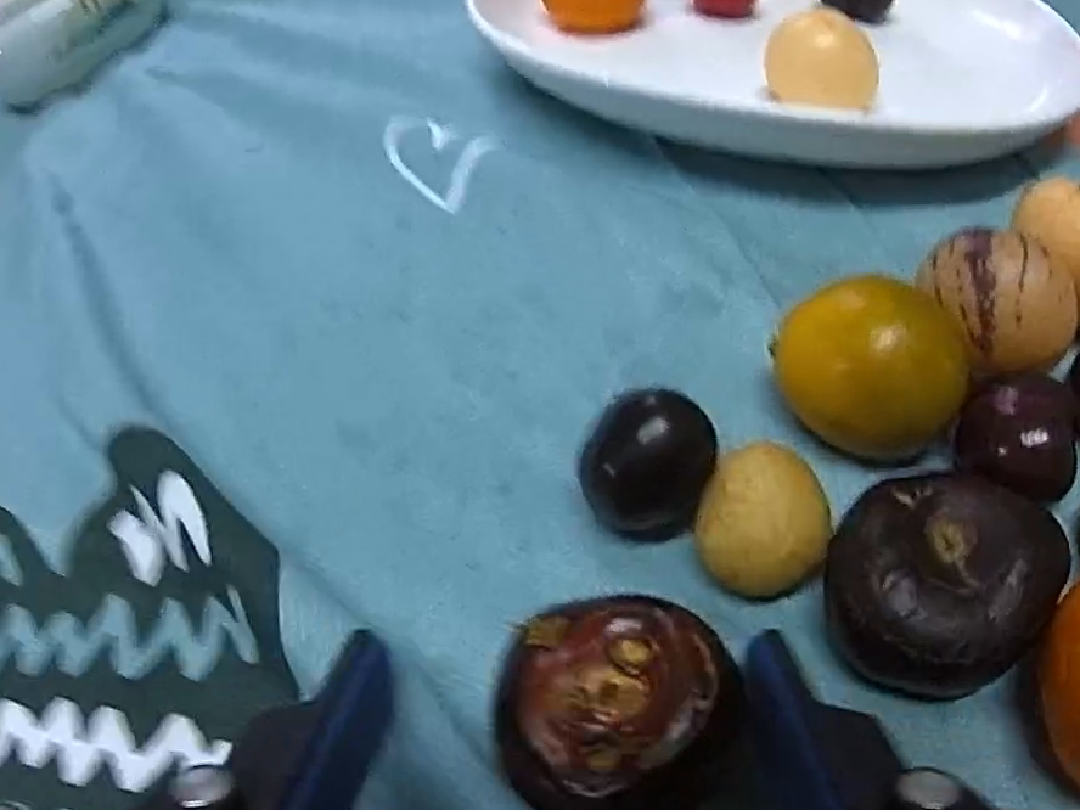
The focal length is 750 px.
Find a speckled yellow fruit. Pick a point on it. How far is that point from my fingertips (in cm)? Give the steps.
Where the fingertips would meet: at (561, 644), depth ≈ 13.1 cm
Speckled yellow fruit: at (761, 532), depth ≈ 12.7 cm
Forward = object depth - fingertip depth = 12.7 - 13.1 = -0.4 cm
Right of the fingertips ≈ 3.5 cm
Down from the fingertips ≈ -2.0 cm
Distance = √(forward² + right² + down²) = √((-0.4)² + 3.5² + (-2.0)²) = 4.1 cm
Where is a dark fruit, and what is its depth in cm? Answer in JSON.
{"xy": [944, 571], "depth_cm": 11.6}
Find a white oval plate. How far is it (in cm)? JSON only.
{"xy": [985, 71], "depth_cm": 24.8}
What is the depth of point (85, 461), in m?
0.171
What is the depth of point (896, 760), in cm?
8.2
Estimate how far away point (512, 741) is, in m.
0.112
